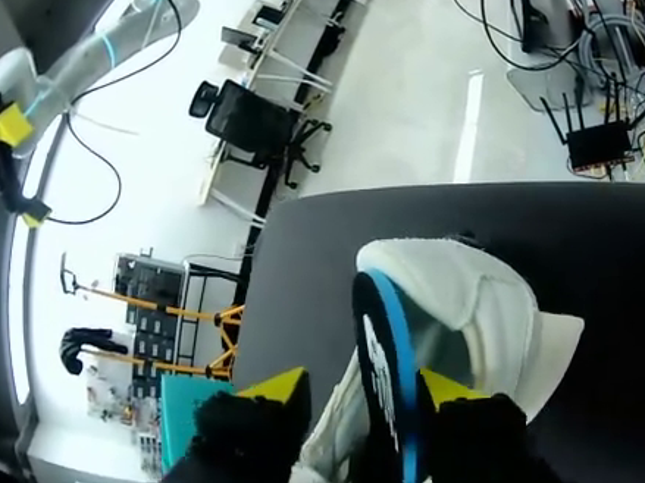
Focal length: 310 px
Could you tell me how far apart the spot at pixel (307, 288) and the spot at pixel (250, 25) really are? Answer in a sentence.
I'd say 3422 millimetres.

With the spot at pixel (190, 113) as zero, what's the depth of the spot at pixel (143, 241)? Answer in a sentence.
I'd say 680 millimetres.

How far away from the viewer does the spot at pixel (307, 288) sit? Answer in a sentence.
I'd say 405 millimetres.

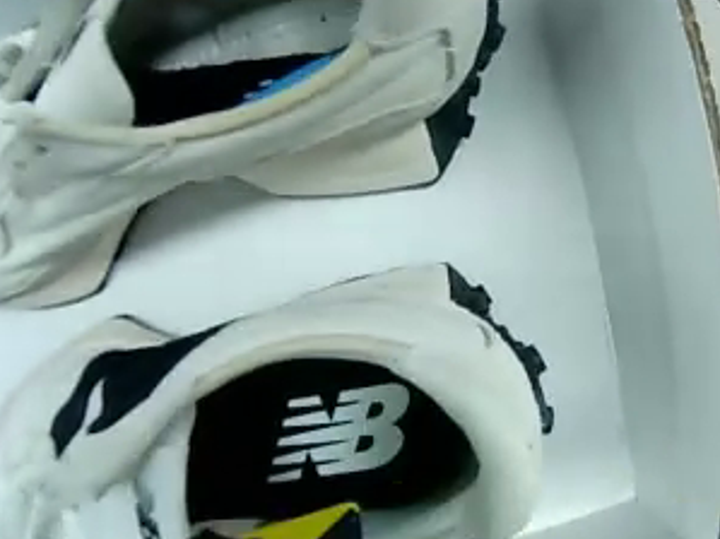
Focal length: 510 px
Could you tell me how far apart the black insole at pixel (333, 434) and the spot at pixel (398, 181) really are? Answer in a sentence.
I'd say 103 millimetres.

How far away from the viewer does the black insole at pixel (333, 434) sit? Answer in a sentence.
I'd say 173 millimetres.

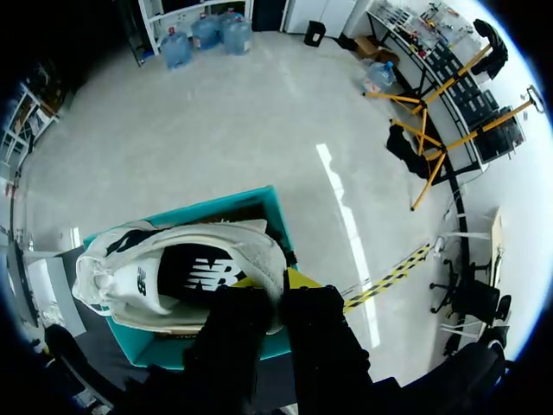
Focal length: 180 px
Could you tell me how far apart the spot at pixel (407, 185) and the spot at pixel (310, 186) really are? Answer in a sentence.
I'd say 1060 millimetres.

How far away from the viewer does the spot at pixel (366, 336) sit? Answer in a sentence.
I'd say 1163 millimetres.

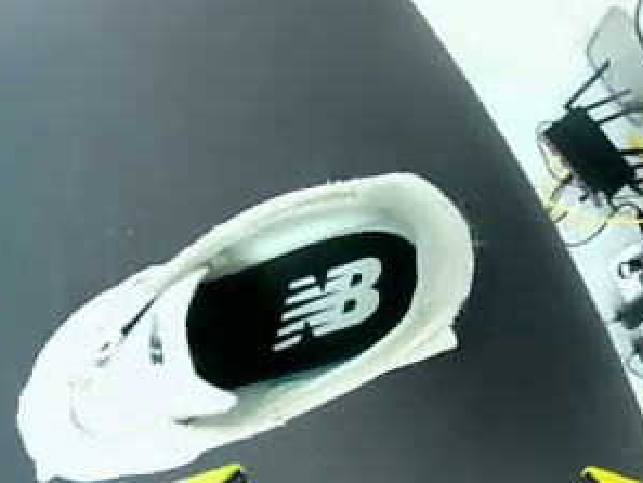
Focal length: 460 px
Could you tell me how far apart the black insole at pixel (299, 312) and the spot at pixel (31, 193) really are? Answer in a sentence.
I'd say 259 millimetres.

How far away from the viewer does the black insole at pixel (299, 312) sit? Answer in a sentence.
I'd say 207 millimetres.

